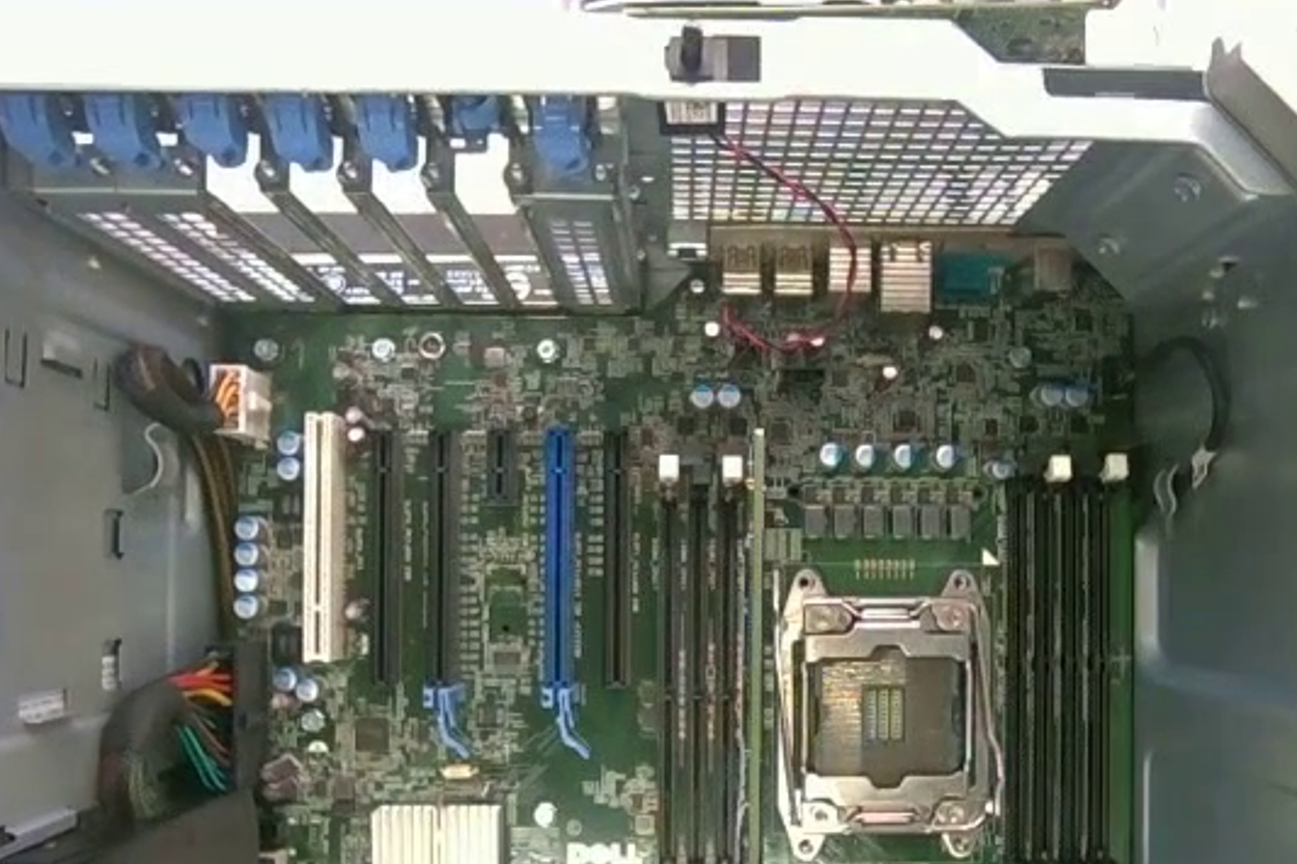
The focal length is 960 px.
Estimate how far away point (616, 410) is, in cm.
34.4
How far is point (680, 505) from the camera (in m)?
0.341
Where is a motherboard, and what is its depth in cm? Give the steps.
Pixel: (648, 607)
Opposite edges: (273, 695), (1130, 639)
Apparent size = √((1130 − 273)² + (695 − 639)²) = 859 px
Physical size ≈ 30.6 cm
Depth = focal length × physical size ÷ apparent size = 960 × 30.6 ÷ 859 = 34.2 cm
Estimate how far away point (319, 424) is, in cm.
32.9
